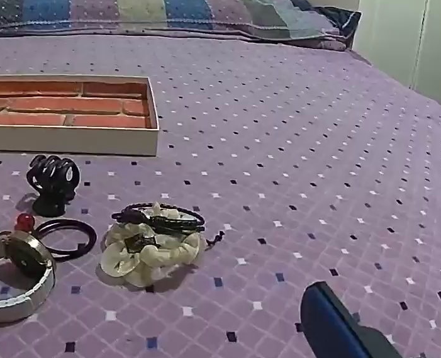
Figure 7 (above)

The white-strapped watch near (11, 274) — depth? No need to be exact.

0.26 m

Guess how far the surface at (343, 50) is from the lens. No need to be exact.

1.55 m

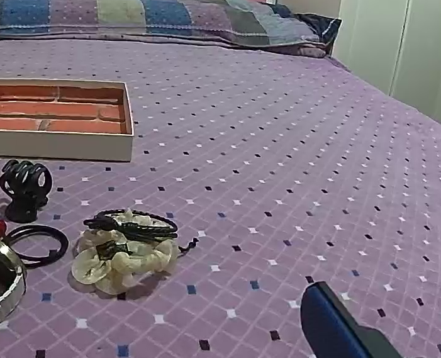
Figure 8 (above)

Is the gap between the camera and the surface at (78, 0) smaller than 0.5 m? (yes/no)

No

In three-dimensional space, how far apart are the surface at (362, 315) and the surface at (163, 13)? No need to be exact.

1.25 m

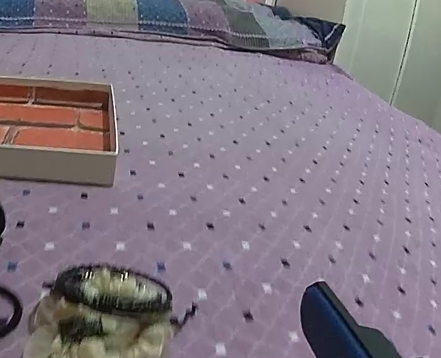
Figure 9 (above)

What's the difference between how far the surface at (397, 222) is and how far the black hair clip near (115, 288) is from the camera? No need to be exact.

0.23 m

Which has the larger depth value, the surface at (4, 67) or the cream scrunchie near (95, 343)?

The surface at (4, 67)

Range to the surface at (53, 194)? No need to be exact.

0.33 m

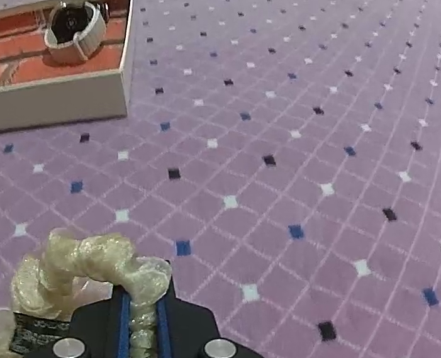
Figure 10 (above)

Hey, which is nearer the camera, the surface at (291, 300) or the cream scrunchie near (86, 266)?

The cream scrunchie near (86, 266)

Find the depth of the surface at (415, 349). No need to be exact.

0.14 m

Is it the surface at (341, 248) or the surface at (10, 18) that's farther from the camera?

The surface at (10, 18)

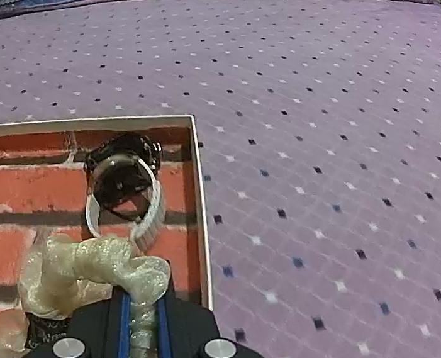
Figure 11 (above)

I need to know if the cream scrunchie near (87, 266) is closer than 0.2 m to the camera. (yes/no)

Yes

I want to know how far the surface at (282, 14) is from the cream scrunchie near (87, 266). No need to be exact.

0.81 m

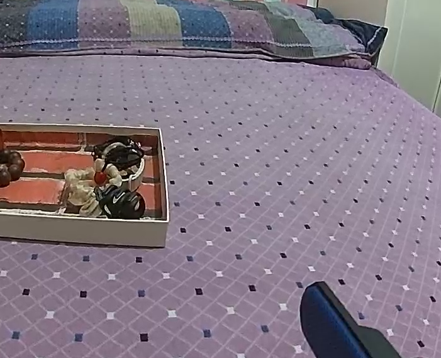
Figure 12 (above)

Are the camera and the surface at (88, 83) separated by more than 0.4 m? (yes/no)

Yes

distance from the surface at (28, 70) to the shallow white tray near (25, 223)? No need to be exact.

0.72 m

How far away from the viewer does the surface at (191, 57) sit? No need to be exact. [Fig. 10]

0.33 m

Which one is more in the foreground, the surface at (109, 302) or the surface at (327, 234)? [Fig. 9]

The surface at (109, 302)

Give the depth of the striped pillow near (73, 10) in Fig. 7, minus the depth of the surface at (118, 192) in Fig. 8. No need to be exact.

0.76 m

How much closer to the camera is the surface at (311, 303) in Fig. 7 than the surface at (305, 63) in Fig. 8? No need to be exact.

1.28 m

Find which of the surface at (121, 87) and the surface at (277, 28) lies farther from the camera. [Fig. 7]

The surface at (277, 28)

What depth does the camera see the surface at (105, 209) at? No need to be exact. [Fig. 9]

0.33 m

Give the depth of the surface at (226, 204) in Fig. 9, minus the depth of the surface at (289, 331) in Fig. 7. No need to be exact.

0.13 m

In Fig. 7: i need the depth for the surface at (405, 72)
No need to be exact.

1.69 m

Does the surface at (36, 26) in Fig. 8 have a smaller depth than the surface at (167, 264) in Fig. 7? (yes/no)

No

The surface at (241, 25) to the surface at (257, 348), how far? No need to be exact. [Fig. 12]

1.18 m

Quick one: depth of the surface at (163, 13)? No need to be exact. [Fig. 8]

1.29 m

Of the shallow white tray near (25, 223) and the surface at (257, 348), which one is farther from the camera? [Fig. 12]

The shallow white tray near (25, 223)

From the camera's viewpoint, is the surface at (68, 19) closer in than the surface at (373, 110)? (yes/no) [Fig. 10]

No

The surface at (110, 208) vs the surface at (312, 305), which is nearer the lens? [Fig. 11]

The surface at (312, 305)

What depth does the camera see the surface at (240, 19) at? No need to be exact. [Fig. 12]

1.30 m

